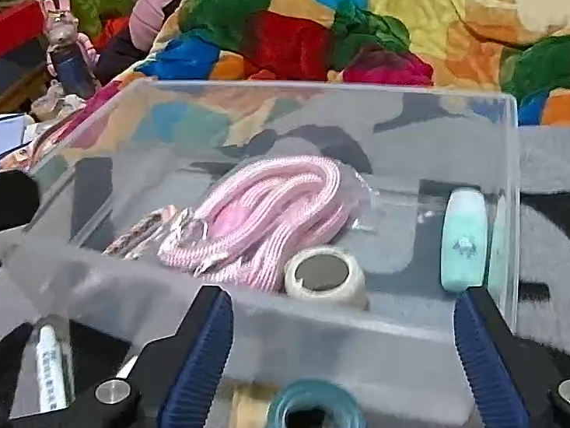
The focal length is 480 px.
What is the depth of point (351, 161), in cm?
30.5
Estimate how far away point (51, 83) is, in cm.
110.3
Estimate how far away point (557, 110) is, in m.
0.53
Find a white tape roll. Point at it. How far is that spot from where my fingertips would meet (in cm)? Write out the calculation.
Where the fingertips would meet: at (343, 312), depth ≈ 12.9 cm
White tape roll: at (330, 275), depth ≈ 22.8 cm
Forward = object depth - fingertip depth = 22.8 - 12.9 = 9.9 cm
Right of the fingertips ≈ -0.6 cm
Down from the fingertips ≈ 1.0 cm
Straight-line distance = √(forward² + right² + down²) = √(9.9² + (-0.6)² + 1.0²) = 10.0 cm
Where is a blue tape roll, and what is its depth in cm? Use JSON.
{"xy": [303, 395], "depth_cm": 17.6}
